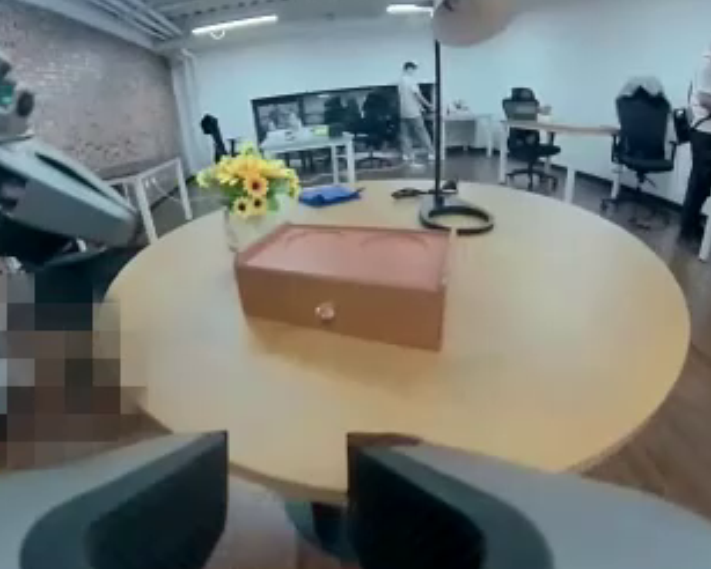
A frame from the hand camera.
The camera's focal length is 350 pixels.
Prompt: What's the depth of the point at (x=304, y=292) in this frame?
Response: 35.6 cm

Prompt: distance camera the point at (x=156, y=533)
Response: 6.8 cm

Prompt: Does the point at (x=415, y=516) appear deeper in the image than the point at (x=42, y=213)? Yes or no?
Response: no

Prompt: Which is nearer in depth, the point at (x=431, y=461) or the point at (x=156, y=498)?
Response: the point at (x=156, y=498)

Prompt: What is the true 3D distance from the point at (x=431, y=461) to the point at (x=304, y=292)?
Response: 27.7 cm

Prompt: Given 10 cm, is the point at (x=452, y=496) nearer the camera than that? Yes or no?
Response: yes

